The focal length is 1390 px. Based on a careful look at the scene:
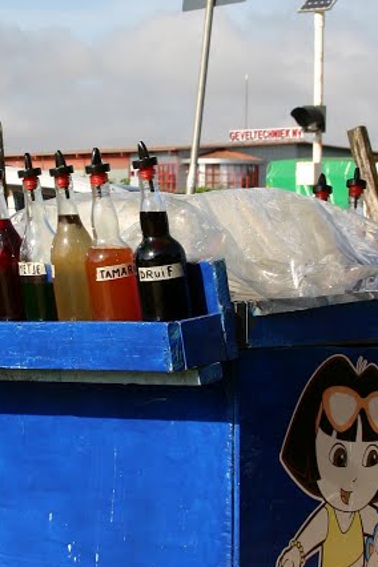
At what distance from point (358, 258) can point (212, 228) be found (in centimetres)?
36

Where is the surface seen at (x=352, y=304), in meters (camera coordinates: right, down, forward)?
(0.37, 0.05, 3.19)

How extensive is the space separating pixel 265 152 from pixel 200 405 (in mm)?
51772

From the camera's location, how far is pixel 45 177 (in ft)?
49.7

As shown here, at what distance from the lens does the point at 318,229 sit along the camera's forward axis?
127 inches

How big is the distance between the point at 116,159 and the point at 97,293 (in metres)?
39.2

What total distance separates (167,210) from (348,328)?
0.49 m

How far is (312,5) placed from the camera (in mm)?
20301

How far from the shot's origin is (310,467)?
3.16m

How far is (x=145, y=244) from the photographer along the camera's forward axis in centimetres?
299

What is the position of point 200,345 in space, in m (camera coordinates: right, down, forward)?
(0.02, 0.13, 2.87)

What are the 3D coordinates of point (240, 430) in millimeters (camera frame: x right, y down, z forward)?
(109, 314, 2995)

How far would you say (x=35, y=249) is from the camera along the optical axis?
340 cm

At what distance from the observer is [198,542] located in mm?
3049

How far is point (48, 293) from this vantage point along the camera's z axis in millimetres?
3297

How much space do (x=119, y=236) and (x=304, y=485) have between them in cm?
70

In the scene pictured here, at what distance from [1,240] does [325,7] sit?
1744cm

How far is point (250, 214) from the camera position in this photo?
10.6 feet
